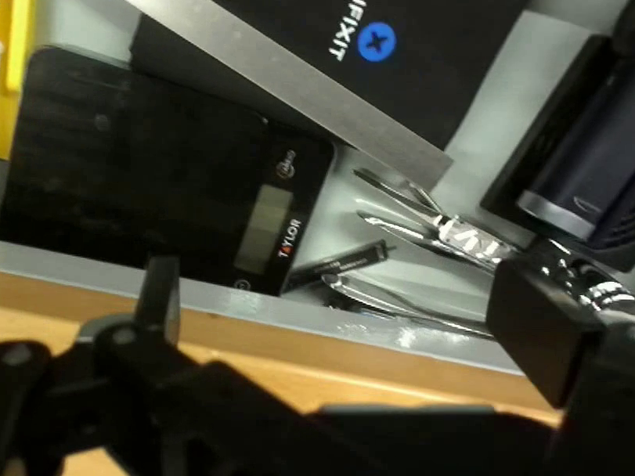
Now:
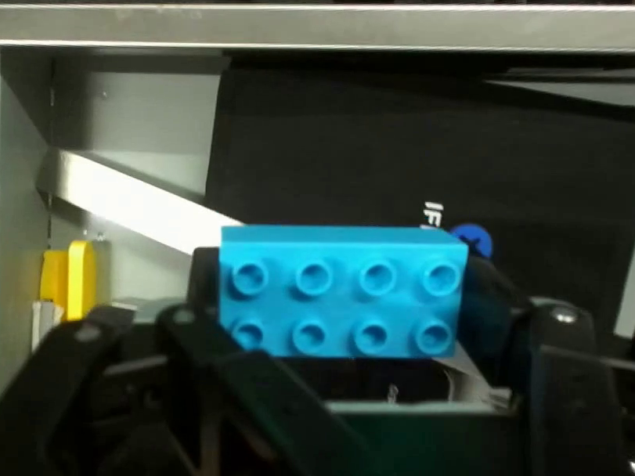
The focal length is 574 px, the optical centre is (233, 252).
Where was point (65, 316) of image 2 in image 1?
[6, 54]
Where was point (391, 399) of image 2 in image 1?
[290, 163]
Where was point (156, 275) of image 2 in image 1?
[100, 27]
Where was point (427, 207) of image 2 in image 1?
[352, 1]
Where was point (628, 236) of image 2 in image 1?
[491, 54]
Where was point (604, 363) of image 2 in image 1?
on the gripper
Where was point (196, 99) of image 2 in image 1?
out of view
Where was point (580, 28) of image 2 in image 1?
out of view
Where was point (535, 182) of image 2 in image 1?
out of view
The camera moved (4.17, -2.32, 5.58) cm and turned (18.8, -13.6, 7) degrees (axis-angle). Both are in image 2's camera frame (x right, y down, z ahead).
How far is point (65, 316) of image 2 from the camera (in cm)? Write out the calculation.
Same point in image 1: (6, 54)
Lens distortion: small
Corrected for the turn = (6, 54) rotated by (-18.8, 13.6, -7) degrees = (151, 274)
Shift in x = 151 - 65 = 86 px
Pixels from centre = 151 - 233 = -82 px
Depth = (focal length × move right - pixels from centre × move ahead) / shift = (574 × 4.17 - (-82) × 5.58) / 86 = (2393.58 - (-457.56)) / 86 = 2851.14 / 86 = 33.2 cm
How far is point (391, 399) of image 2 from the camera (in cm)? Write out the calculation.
Same point in image 1: (290, 163)
Lens distortion: small
Corrected for the turn = (290, 163) rotated by (-18.8, 13.6, -7) degrees = (435, 338)
Shift in y = 338 - 399 = -61 px
Pixels from centre = 338 - 252 = 86 px
Depth = (focal length × move down - pixels from centre × move ahead) / shift = (574 × (-2.32) - 86 × 5.58) / (-61) = (-1331.68 - 479.88) / (-61) = -1811.56 / (-61) = 29.7 cm
